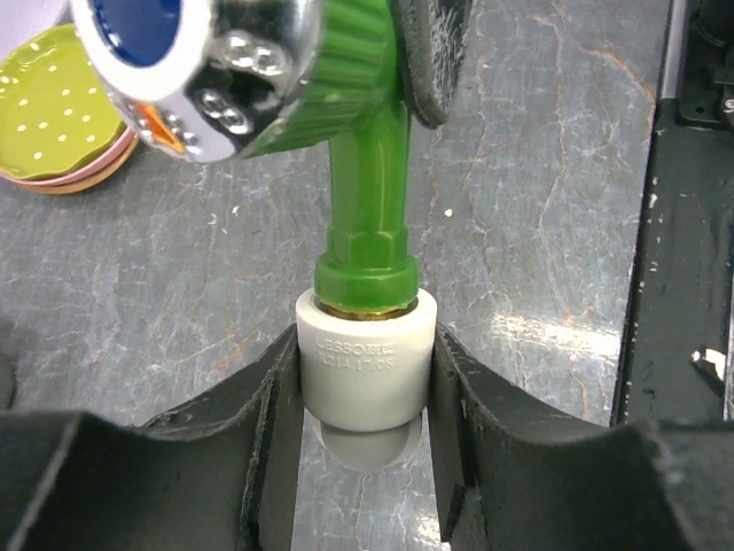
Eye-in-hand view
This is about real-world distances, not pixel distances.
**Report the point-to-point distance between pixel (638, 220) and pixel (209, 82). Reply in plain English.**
It comes to 37.2 cm.

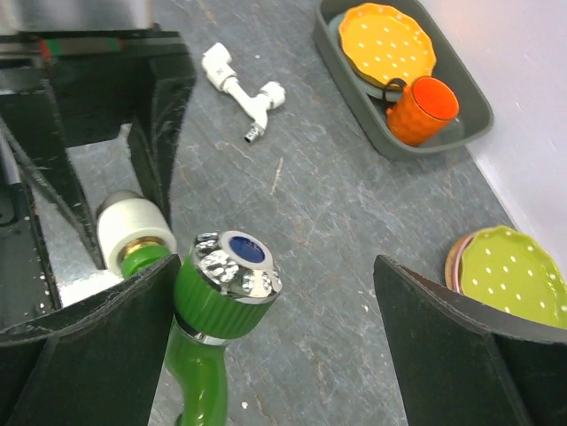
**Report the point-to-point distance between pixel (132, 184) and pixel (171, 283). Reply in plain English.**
It comes to 36.5 cm.

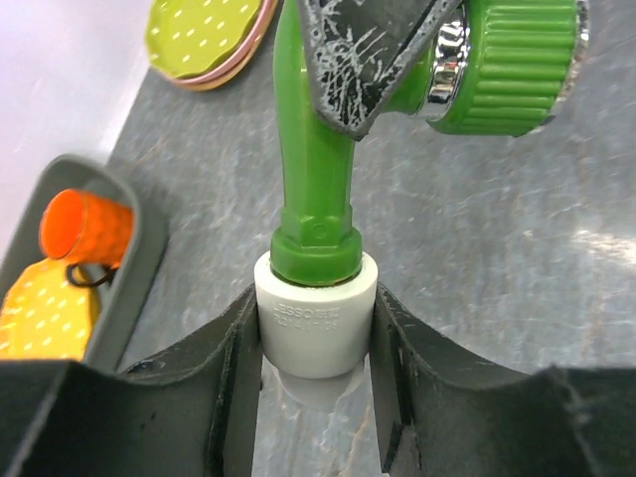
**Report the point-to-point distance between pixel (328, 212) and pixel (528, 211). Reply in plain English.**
It comes to 26.1 cm.

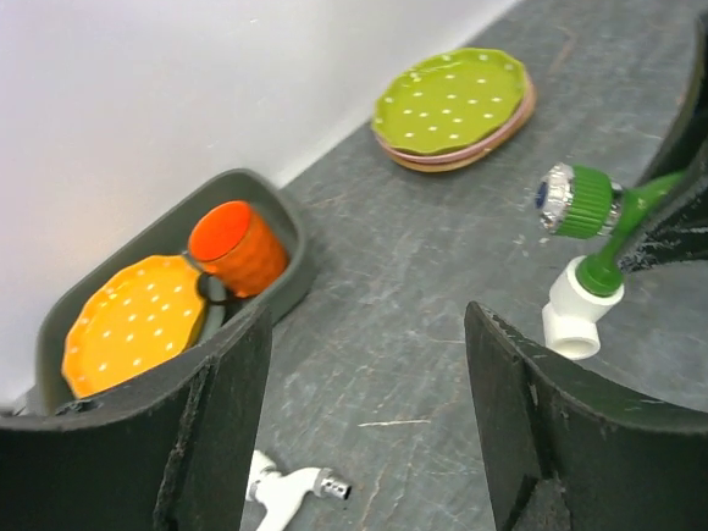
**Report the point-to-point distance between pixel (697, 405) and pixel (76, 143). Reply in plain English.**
It comes to 67.1 cm.

